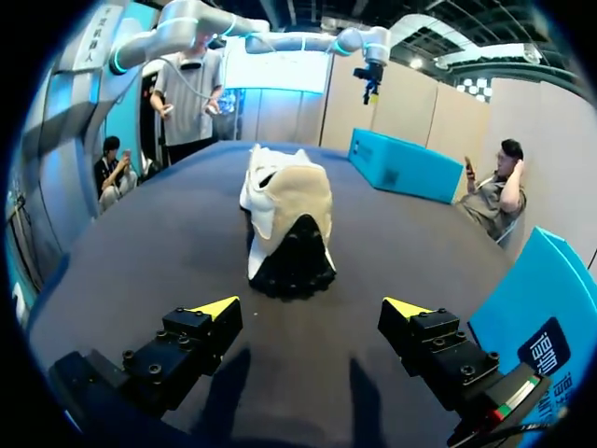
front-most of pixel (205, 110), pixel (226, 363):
pixel (226, 363)
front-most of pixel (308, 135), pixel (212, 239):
pixel (212, 239)
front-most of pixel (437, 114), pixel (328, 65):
pixel (328, 65)
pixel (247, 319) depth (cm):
15.7
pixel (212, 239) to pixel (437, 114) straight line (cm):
284.4
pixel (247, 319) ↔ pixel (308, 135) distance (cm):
206.5
